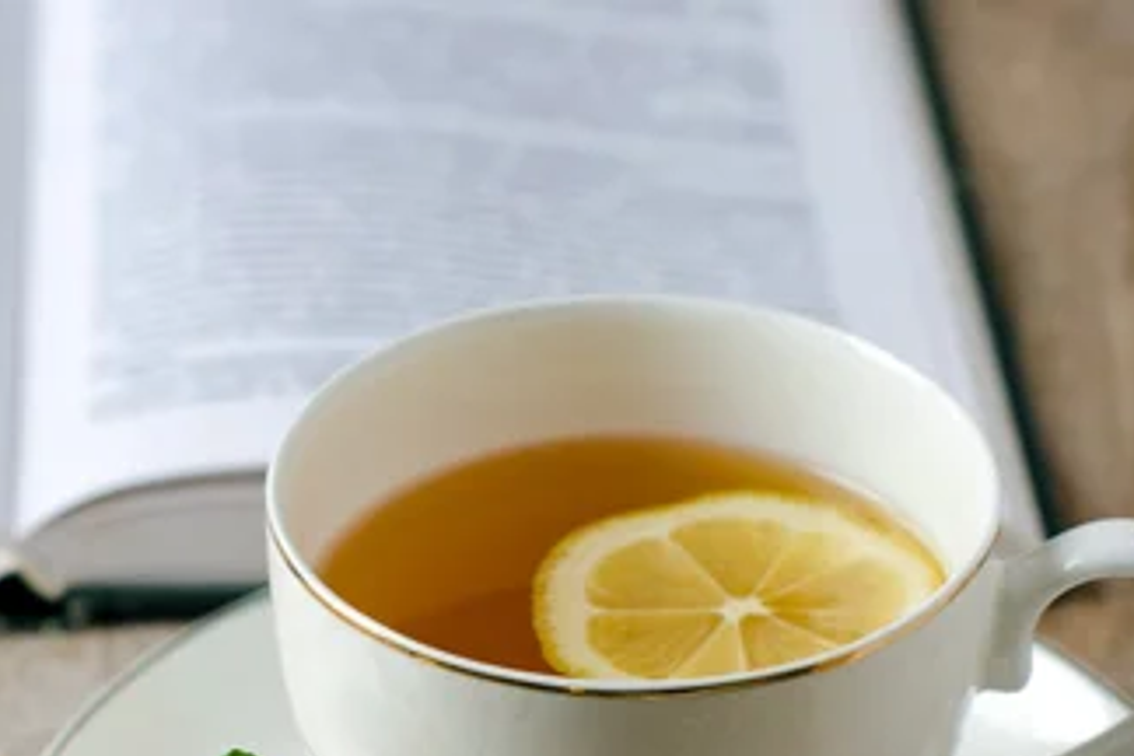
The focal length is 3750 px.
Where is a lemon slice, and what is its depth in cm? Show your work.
Location: (722, 586)
Edge pixels: (537, 607), (932, 565)
Span in pixels = sqrt((932 - 537)^2 + (607 - 565)^2) = 397 px
Actual span: about 4.8 cm
Distance = focal length * actual span / span in pixels = 3750 * 4.8 / 397 = 45.3 cm
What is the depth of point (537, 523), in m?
0.472
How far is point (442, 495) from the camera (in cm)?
47.5
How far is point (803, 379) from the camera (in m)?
0.468
